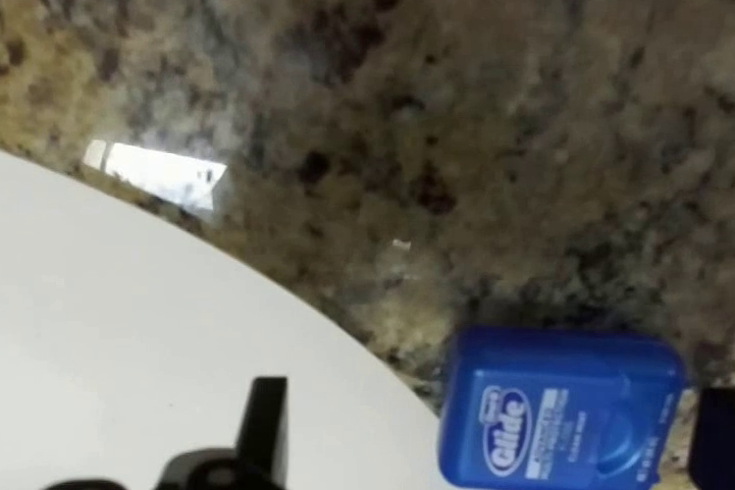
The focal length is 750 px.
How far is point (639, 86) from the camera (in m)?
0.148
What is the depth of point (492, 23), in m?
0.143
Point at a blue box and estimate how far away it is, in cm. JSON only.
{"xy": [561, 396], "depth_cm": 16.4}
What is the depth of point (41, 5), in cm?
14.3
